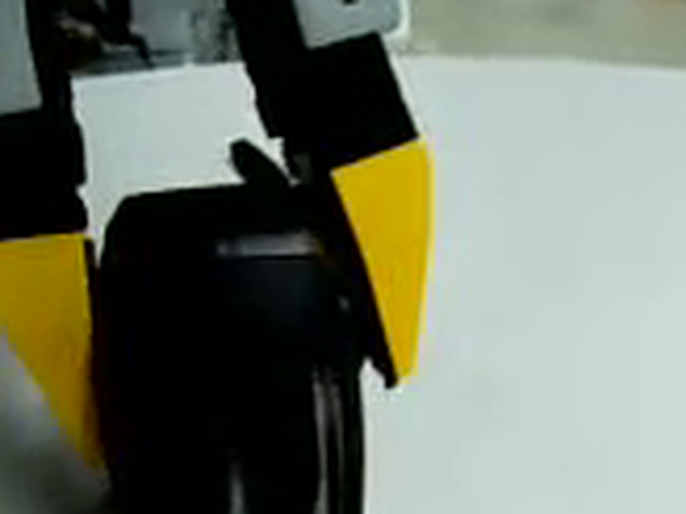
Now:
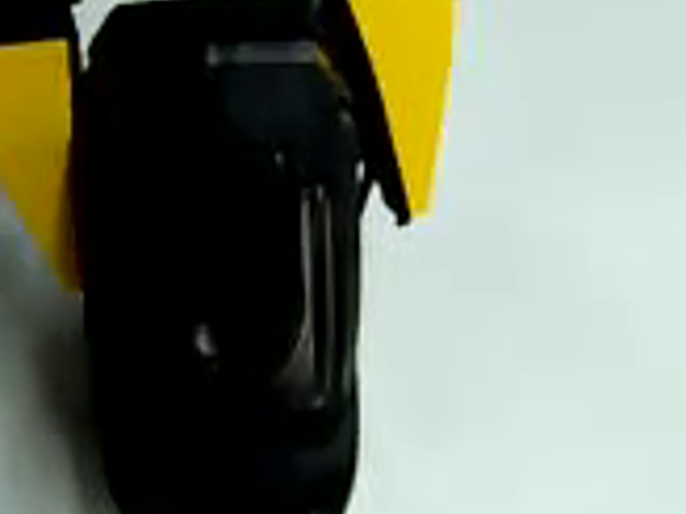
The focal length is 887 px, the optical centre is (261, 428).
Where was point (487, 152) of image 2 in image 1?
[453, 296]
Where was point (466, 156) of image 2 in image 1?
[444, 304]
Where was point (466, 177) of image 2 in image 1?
[444, 322]
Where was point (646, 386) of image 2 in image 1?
[623, 510]
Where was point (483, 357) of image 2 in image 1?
[468, 498]
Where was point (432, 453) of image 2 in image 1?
out of view
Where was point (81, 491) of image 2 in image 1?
out of view
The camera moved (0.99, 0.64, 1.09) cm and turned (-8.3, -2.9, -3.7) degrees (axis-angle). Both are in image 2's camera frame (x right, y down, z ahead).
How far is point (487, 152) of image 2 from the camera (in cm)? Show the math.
Same point in image 1: (453, 296)
Lens distortion: too large to triangulate
Depth ≈ 24.6 cm
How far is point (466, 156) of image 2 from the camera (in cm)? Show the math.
Same point in image 1: (444, 304)
Lens distortion: too large to triangulate
Depth ≈ 24.4 cm
